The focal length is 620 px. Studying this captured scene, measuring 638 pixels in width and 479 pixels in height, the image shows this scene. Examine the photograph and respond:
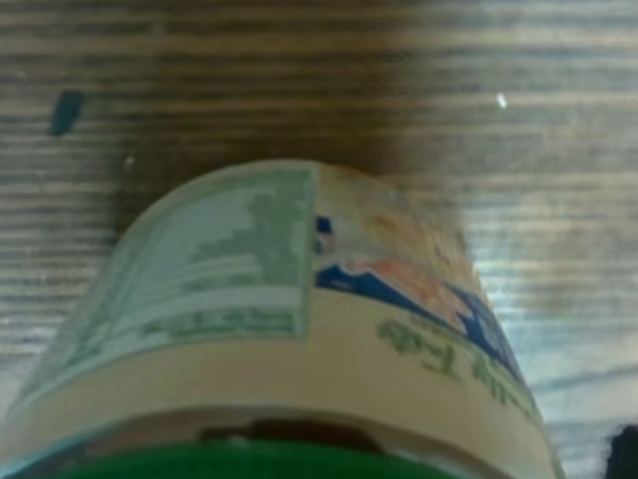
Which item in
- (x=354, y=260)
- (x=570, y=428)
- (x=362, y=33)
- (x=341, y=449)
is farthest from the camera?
(x=570, y=428)

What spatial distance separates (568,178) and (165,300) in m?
0.070

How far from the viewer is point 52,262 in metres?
0.109

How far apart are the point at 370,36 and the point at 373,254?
3.7 cm

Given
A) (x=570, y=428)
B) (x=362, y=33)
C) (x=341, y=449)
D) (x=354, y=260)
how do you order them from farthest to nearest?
(x=570, y=428) > (x=362, y=33) > (x=354, y=260) > (x=341, y=449)

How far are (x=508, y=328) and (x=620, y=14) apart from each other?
57 mm

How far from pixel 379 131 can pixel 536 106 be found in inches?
0.98

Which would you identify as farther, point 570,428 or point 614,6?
point 570,428

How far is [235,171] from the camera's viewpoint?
0.317ft

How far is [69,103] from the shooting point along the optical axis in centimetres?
9.6

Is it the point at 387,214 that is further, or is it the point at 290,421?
the point at 387,214

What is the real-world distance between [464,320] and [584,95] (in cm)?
4.7

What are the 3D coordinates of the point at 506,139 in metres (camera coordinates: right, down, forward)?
(0.030, -0.016, 0.099)

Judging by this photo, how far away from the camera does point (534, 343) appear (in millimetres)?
117

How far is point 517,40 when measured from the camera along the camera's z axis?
9.2 cm

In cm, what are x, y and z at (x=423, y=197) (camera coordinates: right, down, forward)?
(1.8, -0.7, 10.3)

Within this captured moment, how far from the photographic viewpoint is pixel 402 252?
0.077m

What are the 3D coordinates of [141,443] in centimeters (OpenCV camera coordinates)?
(-1.4, 1.6, 4.8)

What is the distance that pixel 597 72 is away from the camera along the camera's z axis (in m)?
0.094

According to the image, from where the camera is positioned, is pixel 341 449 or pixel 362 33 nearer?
pixel 341 449

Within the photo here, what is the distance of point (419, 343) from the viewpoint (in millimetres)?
61

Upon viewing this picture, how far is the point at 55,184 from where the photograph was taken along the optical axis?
0.102 metres

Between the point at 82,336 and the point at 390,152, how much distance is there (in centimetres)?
5.6
